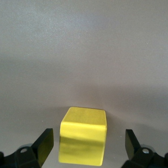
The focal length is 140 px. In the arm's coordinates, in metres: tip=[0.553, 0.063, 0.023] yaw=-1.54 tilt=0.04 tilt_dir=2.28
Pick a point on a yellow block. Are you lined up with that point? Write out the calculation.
Yellow block: pixel (83, 140)
Going straight down, the gripper lands at: (90, 133)
Gap right in the image: about -0.006 m
Gap up in the image: about 0.005 m, after correcting for the viewing angle (in raw pixels, the point is below the landing spot)
Image right, in the arm's axes = (cos(yaw), sin(yaw)) = (cos(-1.54), sin(-1.54)) = (0.031, -1.000)
Image up, in the arm's axes = (-sin(yaw), cos(yaw)) = (1.000, 0.031)
Move = gap right * image right + gap up * image up = -0.006 * (0.031, -1.000) + 0.005 * (1.000, 0.031) = (0.005, 0.006) m
New position = tip + move = (0.553, 0.063) + (0.005, 0.006) = (0.558, 0.069) m
Length of the move = sqrt(0.005^2 + 0.006^2) = 0.008 m
Lined up (within 0.02 m)? 0.008 < 0.02, so yes
